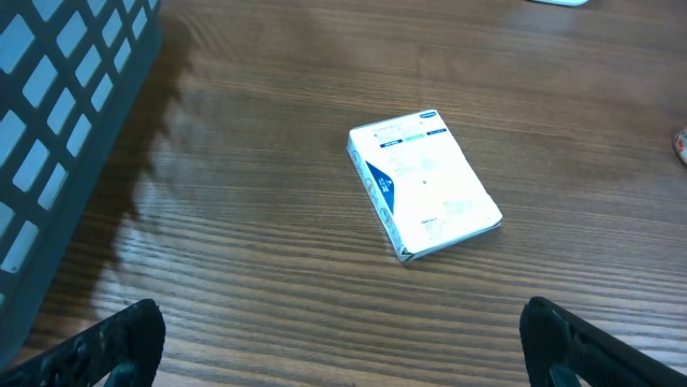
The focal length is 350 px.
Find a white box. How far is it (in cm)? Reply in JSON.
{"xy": [435, 205], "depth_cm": 24.9}
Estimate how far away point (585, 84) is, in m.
0.365
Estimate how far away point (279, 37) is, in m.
0.351
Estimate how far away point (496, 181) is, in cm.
29.4
